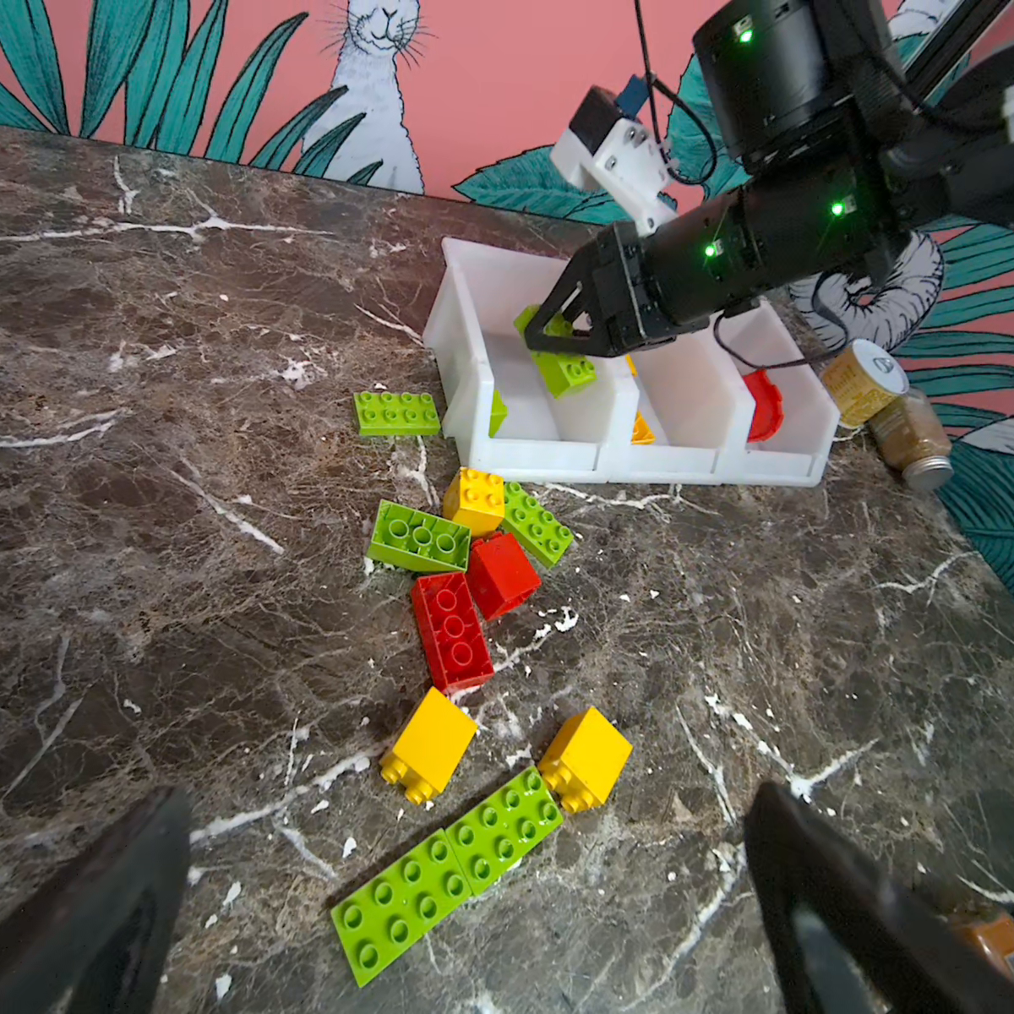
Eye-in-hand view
Operator: please estimate depth for the green brick at (424, 543)
(in cm)
Robot: ~36.8 centimetres
Operator: Let me know the depth of the yellow brick at (475, 498). (in cm)
Robot: ~37.7 centimetres
Operator: Quick check: how far is the yellow lego at (419, 765) from the green brick at (424, 543) in cm?
Robot: ~12.7 centimetres
Operator: Give your best guess for how wide the yellow lego at (419, 765) is. (in cm)
Robot: ~3.2 centimetres
